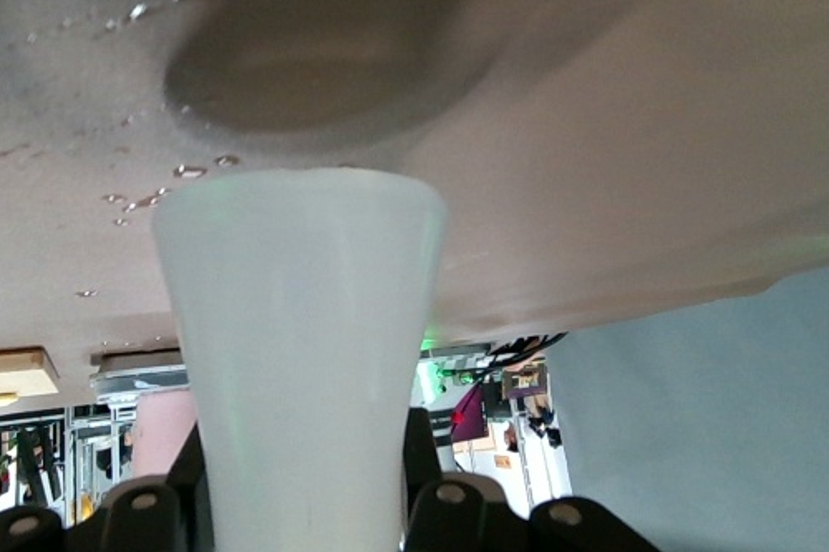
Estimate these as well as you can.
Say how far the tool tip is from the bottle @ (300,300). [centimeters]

Something like 5.9 centimeters.

